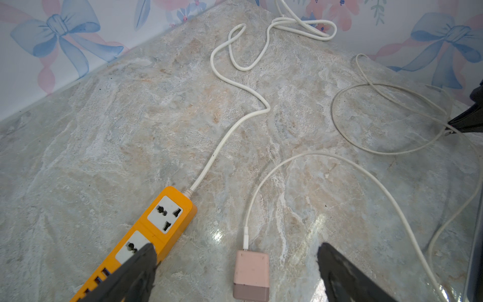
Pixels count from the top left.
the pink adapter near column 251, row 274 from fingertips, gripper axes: 16 millimeters to the right, 121 millimeters down and 56 millimeters forward
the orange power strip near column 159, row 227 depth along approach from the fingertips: 89 millimeters
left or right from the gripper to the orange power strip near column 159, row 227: left
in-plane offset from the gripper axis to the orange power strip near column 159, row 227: 100 millimeters to the left and 86 millimeters down
